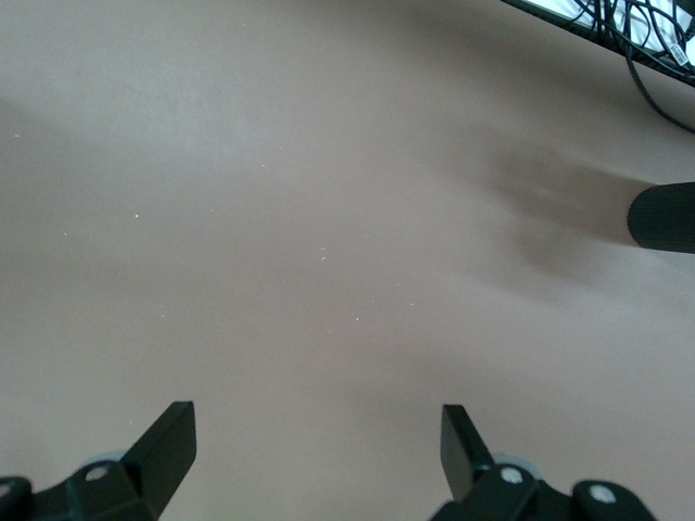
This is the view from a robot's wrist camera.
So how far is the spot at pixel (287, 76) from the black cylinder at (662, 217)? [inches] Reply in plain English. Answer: The Euclidean distance from the spot at pixel (287, 76) to the black cylinder at (662, 217) measures 20.9 inches.
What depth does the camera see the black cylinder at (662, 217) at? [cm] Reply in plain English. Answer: From the viewpoint of this photo, the black cylinder at (662, 217) is 53.7 centimeters away.
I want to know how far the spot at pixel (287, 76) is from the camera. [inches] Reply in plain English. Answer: The depth of the spot at pixel (287, 76) is 22.6 inches.
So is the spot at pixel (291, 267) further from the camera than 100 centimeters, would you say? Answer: no
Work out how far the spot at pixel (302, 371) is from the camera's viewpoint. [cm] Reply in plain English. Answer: In camera coordinates, the spot at pixel (302, 371) has a depth of 62.4 centimeters.
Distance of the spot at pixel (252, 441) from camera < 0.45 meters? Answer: no
